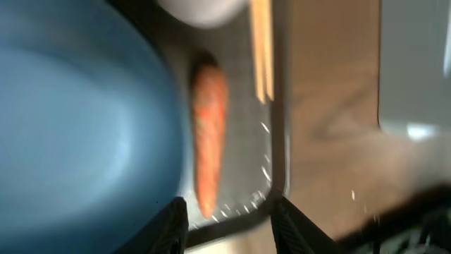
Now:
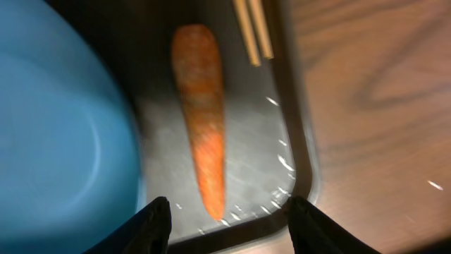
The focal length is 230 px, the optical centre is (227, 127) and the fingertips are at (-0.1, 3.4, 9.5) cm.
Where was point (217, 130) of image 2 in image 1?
[216, 150]
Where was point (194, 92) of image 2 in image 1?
[202, 118]
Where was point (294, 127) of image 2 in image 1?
[277, 148]
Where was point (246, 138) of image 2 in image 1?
[241, 153]
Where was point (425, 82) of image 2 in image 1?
[356, 127]
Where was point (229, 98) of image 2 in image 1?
[234, 122]
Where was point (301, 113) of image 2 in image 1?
[283, 139]
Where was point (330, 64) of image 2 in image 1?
[304, 107]
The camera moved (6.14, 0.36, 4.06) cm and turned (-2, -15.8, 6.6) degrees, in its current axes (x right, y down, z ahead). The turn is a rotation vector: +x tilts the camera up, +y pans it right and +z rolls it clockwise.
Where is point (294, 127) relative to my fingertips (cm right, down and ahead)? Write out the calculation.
Match in image 1: (277, 148)
Lens distortion: small
With the camera's turn undone = (277, 148) rotated by (2, 15.8, -6.6) degrees = (351, 131)
Shift in x = 351 - 294 = 57 px
Pixels from centre = 351 - 227 = 124 px
Depth = (focal length * move right - pixels from centre * move ahead) / shift = (230 * 6.14 - 124 * 4.06) / 57 = (1412.2 - 503.44) / 57 = 908.76 / 57 = 15.9 cm
Right of the camera = (x - centre x) * depth / focal length = (294 - 227) * 15.9 / 230 = 4.6 cm
Down from the camera = (y - centre y) * depth / focal length = (127 - 127) * 15.9 / 230 = 0.0 cm
From the fingertips = (right, down, depth) - fingertips = (4.6, 0.0, 15.9) - (-0.1, 3.4, 9.5) = (4.7, -3.4, 6.4) cm
Would the fingertips close on that exact spot? no
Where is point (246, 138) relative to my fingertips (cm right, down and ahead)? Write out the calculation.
Match in image 1: (241, 153)
Lens distortion: small
With the camera's turn undone = (241, 153) rotated by (2, 15.8, -6.6) degrees = (310, 140)
Shift in x = 310 - 246 = 64 px
Pixels from centre = 310 - 227 = 83 px
Depth = (focal length * move right - pixels from centre * move ahead) / shift = (230 * 6.14 - 83 * 4.06) / 64 = (1412.2 - 336.98) / 64 = 1075.22 / 64 = 16.8 cm
Right of the camera = (x - centre x) * depth / focal length = (246 - 227) * 16.8 / 230 = 1.4 cm
Down from the camera = (y - centre y) * depth / focal length = (138 - 127) * 16.8 / 230 = 0.8 cm
From the fingertips = (right, down, depth) - fingertips = (1.4, 0.8, 16.8) - (-0.1, 3.4, 9.5) = (1.5, -2.6, 7.3) cm
Would the fingertips close on that exact spot? no
